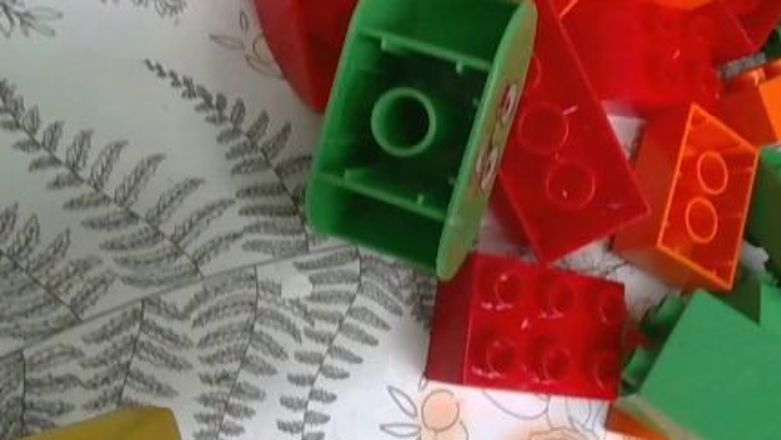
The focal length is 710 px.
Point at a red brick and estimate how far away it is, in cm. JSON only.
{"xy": [529, 324], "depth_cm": 17.4}
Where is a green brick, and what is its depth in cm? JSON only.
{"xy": [422, 119], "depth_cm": 14.8}
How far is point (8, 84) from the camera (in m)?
0.14
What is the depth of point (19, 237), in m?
0.14
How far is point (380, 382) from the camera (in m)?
0.17
